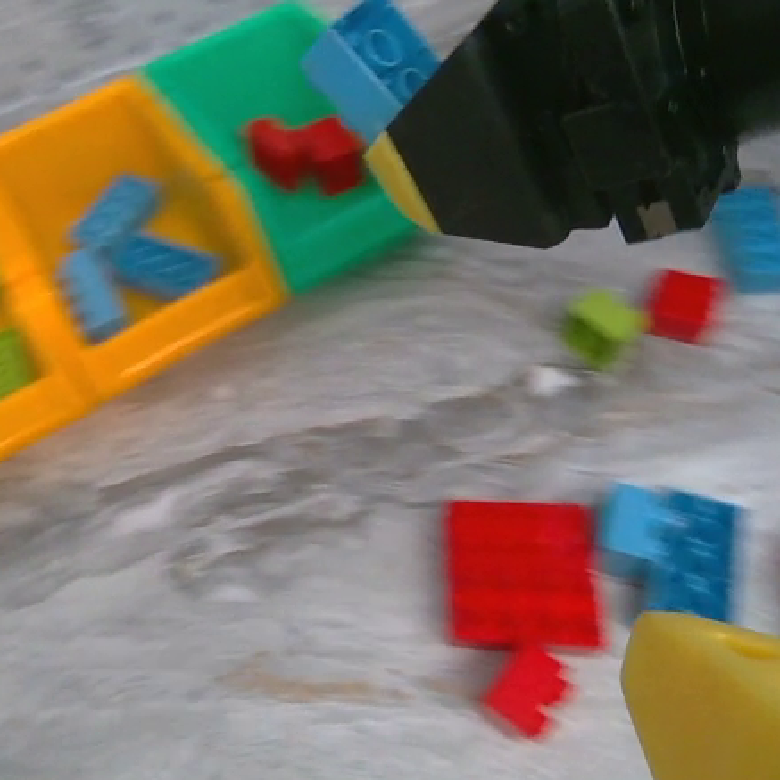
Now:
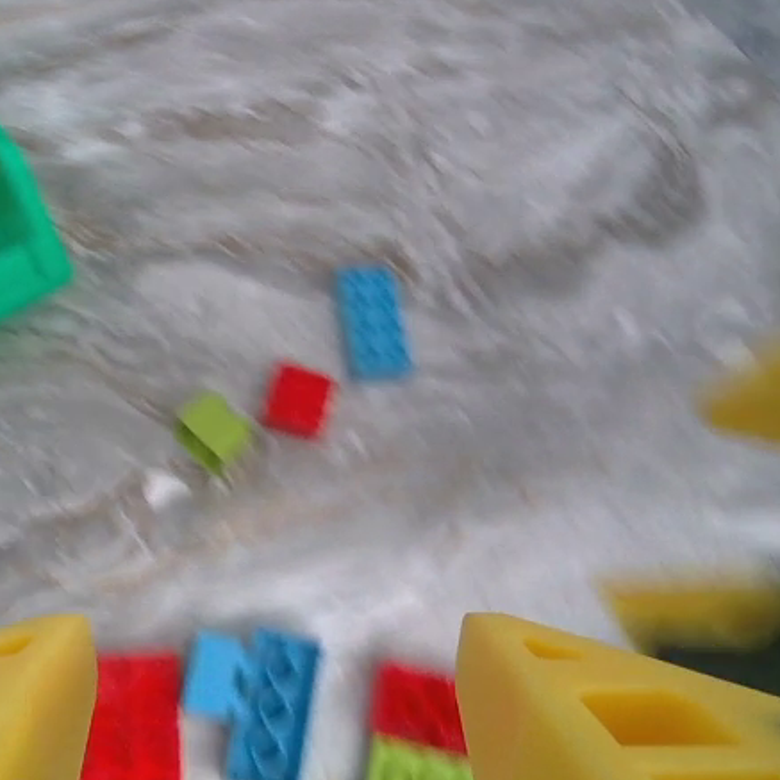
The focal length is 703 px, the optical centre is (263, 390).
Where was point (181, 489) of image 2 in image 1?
[566, 383]
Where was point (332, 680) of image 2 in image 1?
[748, 558]
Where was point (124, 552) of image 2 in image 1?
[517, 431]
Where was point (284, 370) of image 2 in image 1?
[669, 273]
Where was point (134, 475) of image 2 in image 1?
[521, 370]
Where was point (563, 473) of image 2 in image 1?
out of view
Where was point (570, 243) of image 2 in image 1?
out of view
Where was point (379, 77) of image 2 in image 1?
hidden
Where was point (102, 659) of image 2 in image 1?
[514, 506]
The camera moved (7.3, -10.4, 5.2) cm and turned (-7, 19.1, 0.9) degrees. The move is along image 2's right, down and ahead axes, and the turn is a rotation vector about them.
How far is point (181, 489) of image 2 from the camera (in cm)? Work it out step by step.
In image 1: (566, 383)
Lens distortion: small
Without the rotation = (566, 383) rotated by (7, -19.1, -0.9) degrees = (315, 297)
Shift in y = 297 − 489 = -192 px
Pixels from centre = 297 − 390 = -93 px
Depth = (focal length × move down − pixels from centre × move ahead) / shift = (703 × (-10.4) − (-93) × 5.2) / (-192) = (-7311.2 − (-483.6)) / (-192) = -6827.6 / (-192) = 35.6 cm
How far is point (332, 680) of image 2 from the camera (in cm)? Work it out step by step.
In image 1: (748, 558)
Lens distortion: small
Without the rotation = (748, 558) rotated by (7, -19.1, -0.9) degrees = (454, 446)
Shift in y = 446 − 680 = -234 px
Pixels from centre = 446 − 390 = 56 px
Depth = (focal length × move down − pixels from centre × move ahead) / shift = (703 × (-10.4) − 56 × 5.2) / (-234) = (-7311.2 − 291.2) / (-234) = -7602.4 / (-234) = 32.5 cm
